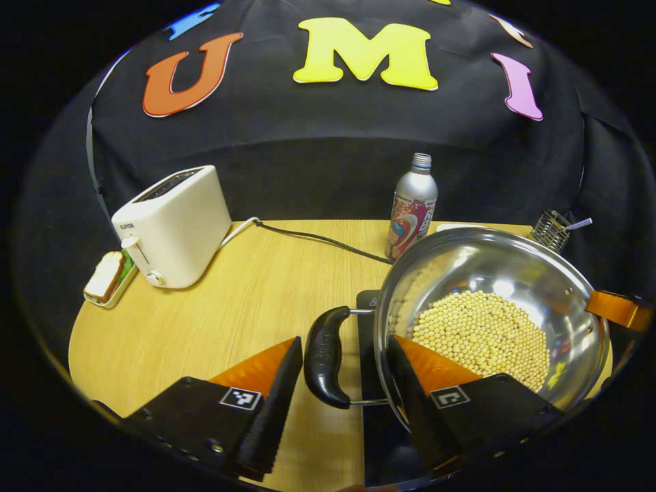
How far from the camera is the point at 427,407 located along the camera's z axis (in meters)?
0.059

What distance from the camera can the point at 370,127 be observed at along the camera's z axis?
0.431 meters

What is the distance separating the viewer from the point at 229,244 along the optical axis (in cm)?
38.5

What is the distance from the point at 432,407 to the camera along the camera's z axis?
56 millimetres

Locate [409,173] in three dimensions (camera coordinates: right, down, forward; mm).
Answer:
(105, -109, 258)

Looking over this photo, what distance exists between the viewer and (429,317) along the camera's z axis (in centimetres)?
18.5

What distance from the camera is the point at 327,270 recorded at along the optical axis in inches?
12.72

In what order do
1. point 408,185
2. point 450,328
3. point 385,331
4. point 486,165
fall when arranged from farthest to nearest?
point 486,165, point 408,185, point 450,328, point 385,331

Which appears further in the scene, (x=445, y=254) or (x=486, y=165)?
(x=486, y=165)

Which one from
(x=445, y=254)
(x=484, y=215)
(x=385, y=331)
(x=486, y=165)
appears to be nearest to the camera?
(x=385, y=331)

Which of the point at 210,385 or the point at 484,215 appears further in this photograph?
the point at 484,215

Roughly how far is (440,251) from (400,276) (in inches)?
2.53

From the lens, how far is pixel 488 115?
35.3 cm

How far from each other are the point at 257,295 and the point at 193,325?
109 millimetres

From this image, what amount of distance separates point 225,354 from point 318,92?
0.571 meters

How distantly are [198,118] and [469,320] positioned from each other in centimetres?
68.3

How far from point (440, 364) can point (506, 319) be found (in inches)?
5.89

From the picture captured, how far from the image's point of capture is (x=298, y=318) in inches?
9.90

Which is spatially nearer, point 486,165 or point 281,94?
point 281,94

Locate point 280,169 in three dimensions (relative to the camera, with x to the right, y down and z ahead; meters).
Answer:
(-0.118, -0.210, 0.491)

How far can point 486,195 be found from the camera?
50.2cm

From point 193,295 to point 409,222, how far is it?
0.339 meters

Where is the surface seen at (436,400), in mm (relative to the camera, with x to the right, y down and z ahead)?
(42, 71, 58)
